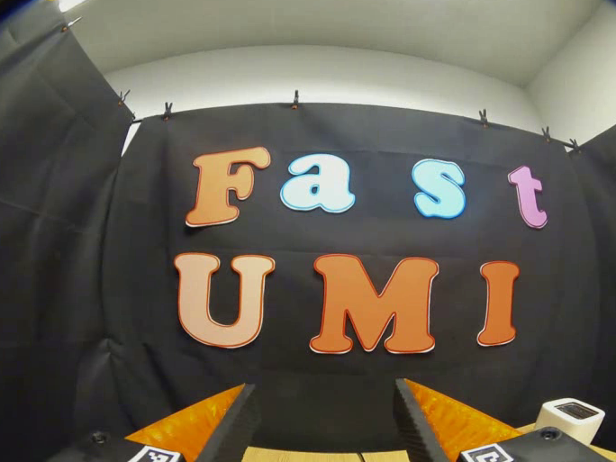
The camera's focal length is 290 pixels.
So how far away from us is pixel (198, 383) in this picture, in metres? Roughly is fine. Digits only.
0.71
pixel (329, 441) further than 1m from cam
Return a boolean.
false
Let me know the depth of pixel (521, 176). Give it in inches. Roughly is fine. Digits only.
32
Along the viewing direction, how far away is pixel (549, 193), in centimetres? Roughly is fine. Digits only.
77
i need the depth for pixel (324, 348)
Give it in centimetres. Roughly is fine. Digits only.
71
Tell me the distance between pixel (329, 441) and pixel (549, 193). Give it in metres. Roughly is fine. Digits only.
1.21
